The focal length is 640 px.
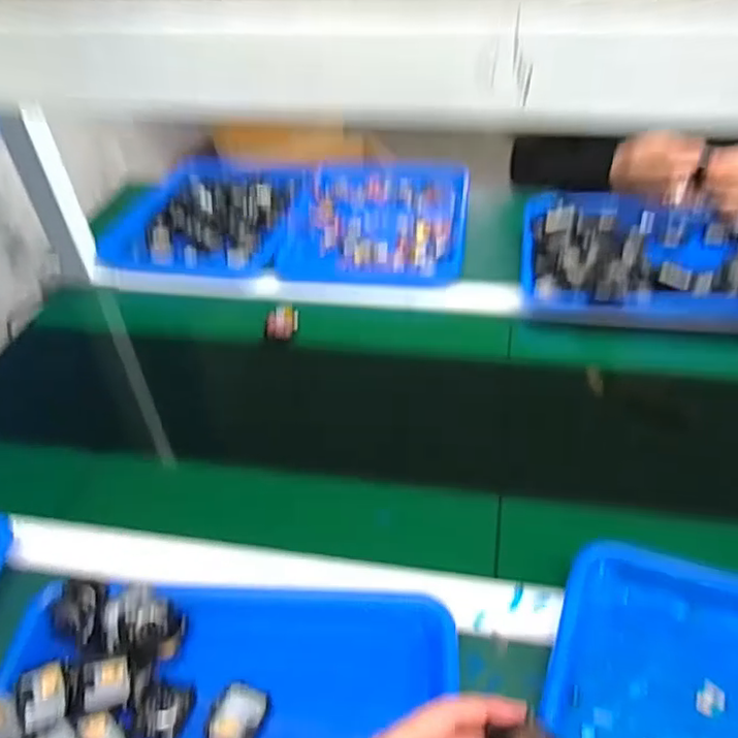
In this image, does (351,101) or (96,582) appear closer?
(96,582)

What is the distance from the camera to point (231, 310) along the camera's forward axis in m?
0.820

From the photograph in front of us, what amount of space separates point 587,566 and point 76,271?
0.737m

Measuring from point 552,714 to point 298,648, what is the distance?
0.613 ft

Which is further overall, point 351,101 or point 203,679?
point 351,101

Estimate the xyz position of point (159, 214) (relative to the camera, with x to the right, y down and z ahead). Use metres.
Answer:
(-0.313, -0.225, 0.985)

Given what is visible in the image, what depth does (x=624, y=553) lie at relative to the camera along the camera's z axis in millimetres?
491

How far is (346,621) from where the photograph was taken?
1.551 feet

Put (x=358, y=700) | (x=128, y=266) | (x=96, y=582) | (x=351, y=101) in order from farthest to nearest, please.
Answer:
(x=351, y=101) → (x=128, y=266) → (x=96, y=582) → (x=358, y=700)

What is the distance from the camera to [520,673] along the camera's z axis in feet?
1.472

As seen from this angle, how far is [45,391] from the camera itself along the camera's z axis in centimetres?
86.0

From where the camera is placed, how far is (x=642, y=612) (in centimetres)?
46.9

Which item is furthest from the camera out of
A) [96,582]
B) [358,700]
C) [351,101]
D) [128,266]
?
[351,101]

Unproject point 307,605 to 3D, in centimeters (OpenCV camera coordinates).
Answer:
(-4.9, 18.7, 48.4)

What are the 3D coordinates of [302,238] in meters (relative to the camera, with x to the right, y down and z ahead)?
(-0.092, -0.175, 0.916)

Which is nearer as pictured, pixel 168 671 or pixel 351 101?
pixel 168 671

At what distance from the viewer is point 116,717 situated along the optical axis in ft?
1.410

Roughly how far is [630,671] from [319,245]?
2.158 ft

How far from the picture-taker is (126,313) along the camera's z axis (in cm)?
92.9

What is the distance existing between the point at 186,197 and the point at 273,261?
0.238 meters

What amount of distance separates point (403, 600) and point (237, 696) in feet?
0.456

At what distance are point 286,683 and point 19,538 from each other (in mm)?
271

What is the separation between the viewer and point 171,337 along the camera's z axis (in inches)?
36.54
